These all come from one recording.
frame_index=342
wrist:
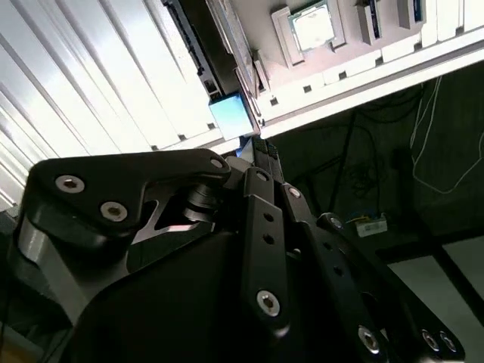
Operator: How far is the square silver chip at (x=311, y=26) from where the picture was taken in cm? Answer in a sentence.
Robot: That's 28.3 cm.
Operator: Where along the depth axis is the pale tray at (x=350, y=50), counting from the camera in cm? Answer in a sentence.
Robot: I'd say 30.4 cm.
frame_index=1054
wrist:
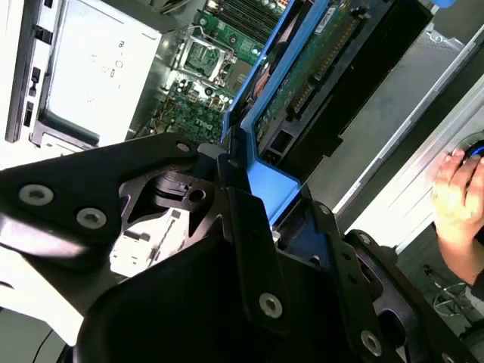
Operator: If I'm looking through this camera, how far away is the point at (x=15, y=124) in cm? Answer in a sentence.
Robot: The point at (x=15, y=124) sits about 27.6 cm away.
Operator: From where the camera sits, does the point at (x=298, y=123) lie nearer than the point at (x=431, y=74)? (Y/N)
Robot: Y
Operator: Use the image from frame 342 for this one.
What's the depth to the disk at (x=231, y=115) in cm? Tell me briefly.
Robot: Around 18.7 cm.
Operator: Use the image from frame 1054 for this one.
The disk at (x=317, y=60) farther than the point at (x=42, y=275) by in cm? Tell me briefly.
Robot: by 5.8 cm
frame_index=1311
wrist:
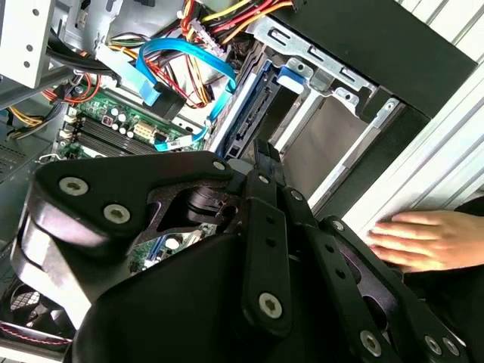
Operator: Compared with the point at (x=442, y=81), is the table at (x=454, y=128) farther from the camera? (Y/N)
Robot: Y
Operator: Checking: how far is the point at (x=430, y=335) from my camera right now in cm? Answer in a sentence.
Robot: It's 8.3 cm away.
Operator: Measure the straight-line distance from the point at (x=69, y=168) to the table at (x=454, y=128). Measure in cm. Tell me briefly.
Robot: Estimated: 42.8 cm.
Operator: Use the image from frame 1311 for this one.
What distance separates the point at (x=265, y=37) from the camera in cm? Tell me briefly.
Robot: About 16.1 cm from the camera.
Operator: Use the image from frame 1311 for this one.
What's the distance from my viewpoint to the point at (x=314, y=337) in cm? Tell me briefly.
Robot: Approximately 7.0 cm.
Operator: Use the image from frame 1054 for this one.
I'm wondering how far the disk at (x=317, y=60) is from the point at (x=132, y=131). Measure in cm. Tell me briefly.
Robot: About 25.3 cm apart.
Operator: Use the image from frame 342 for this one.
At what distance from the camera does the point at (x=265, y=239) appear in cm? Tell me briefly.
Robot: About 8.7 cm.
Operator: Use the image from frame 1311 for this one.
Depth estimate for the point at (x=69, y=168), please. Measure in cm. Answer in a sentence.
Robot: That's 7.6 cm.
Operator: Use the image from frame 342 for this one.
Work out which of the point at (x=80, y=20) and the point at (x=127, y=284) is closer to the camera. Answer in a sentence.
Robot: It's the point at (x=127, y=284).
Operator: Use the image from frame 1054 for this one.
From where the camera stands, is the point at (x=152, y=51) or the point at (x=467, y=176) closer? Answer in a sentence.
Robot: The point at (x=152, y=51) is nearer the lens.
